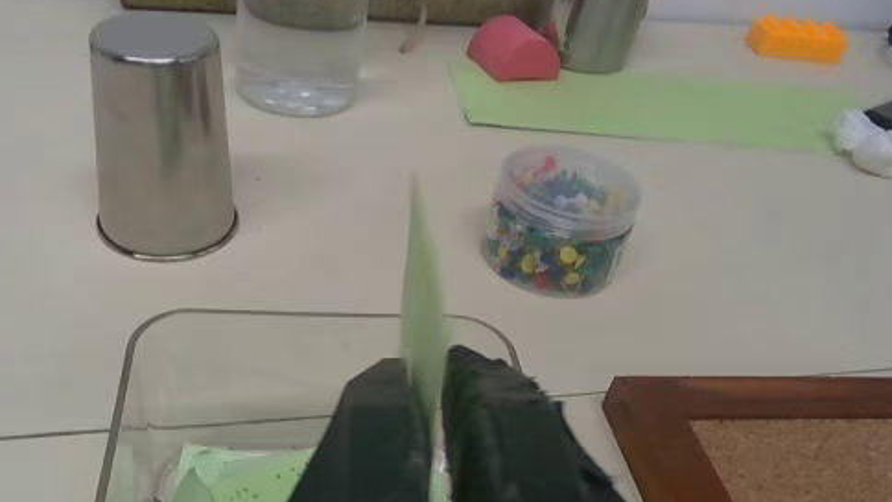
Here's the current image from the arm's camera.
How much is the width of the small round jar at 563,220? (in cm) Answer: 5.9 centimeters.
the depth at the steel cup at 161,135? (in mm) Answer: 277 millimeters.
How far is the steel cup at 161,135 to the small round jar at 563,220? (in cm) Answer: 16.4 centimeters.
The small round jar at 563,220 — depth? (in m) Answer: 0.298 meters.
